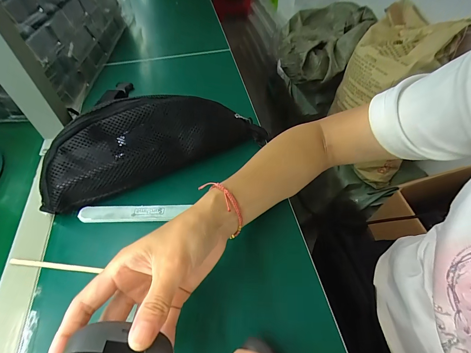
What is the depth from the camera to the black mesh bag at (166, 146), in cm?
34.8
